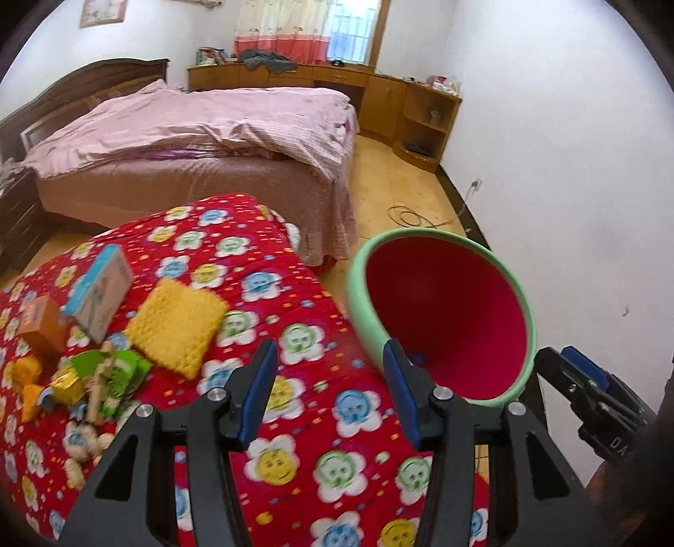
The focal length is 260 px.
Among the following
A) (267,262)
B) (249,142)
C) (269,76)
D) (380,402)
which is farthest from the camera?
(269,76)

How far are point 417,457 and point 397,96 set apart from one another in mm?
2952

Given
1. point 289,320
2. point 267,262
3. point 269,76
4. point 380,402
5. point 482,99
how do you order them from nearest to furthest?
point 380,402 < point 289,320 < point 267,262 < point 482,99 < point 269,76

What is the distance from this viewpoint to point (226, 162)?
71.0cm

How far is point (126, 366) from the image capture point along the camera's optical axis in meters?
0.148

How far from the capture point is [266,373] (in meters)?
0.095

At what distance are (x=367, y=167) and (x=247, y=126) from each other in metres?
1.523

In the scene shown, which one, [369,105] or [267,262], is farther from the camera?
[369,105]

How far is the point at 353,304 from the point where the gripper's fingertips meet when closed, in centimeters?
9.3

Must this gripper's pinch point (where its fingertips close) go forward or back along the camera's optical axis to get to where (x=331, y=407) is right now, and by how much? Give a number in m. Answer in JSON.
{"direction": "forward", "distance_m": 0.046}

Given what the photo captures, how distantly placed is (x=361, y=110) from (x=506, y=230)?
2236 millimetres

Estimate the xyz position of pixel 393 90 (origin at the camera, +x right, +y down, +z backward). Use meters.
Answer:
(0.622, -1.989, -2.161)

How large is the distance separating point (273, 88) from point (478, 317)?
89.66 inches

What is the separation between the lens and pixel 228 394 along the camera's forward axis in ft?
0.244

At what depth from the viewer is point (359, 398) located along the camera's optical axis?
0.605ft

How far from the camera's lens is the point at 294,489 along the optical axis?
129 mm

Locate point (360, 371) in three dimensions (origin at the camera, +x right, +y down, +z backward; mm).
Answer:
(21, 75, -200)

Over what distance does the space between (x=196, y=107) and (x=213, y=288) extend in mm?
1506

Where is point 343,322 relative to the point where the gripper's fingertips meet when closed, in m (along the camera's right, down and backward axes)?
(0.009, 0.006, -0.104)

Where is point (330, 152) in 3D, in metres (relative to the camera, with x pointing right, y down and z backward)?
(-0.013, -0.378, -0.717)

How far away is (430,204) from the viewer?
1726mm

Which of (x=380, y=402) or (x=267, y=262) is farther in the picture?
(x=267, y=262)

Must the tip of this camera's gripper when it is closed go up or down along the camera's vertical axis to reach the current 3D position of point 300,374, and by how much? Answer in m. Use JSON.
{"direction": "down", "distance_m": 0.041}

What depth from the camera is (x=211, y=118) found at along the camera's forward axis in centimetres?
88.9

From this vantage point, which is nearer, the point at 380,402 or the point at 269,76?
the point at 380,402

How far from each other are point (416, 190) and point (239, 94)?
5.124 ft

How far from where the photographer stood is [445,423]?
6.4cm
